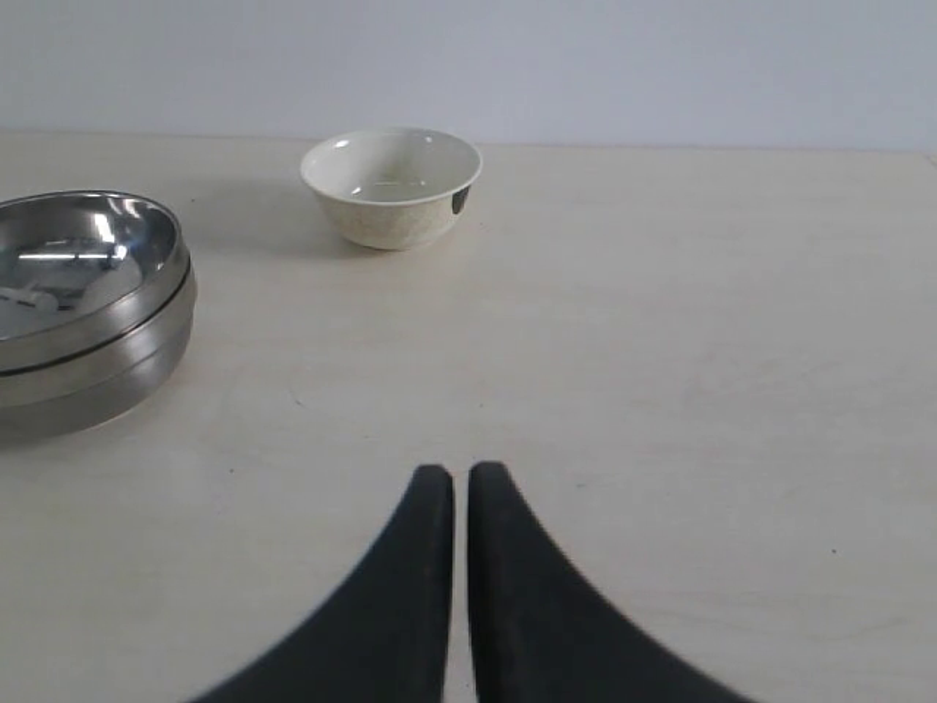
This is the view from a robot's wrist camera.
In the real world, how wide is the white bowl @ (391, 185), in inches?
4.2 inches
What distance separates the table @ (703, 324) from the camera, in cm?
43.6 centimetres
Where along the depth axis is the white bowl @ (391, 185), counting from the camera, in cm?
56.0 centimetres
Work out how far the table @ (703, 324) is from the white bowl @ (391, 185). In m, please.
0.259 metres
